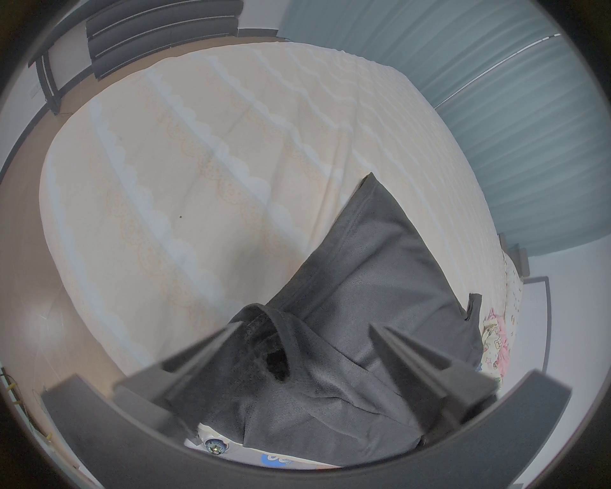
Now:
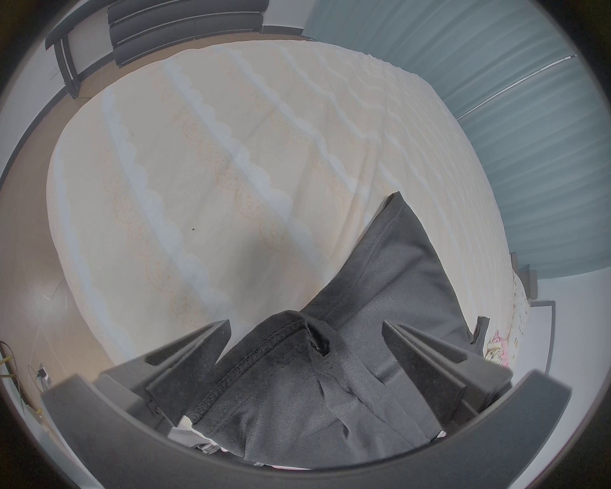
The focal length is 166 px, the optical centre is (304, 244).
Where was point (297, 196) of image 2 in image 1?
[274, 182]
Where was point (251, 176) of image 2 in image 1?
[231, 167]
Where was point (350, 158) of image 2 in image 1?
[324, 146]
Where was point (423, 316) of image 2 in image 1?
[409, 290]
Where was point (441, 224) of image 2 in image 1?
[420, 203]
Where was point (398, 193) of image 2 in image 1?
[371, 174]
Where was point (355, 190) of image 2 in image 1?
[329, 174]
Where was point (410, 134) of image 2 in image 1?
[383, 122]
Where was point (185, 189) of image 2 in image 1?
[172, 182]
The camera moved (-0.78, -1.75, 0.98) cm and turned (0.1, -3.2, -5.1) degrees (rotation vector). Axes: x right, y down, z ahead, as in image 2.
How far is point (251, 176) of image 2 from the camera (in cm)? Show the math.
Same point in image 1: (231, 167)
Lens distortion: too large to triangulate
Depth ≈ 12.0 cm
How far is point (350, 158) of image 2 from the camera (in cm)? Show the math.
Same point in image 1: (324, 146)
Lens distortion: too large to triangulate
Depth ≈ 16.4 cm
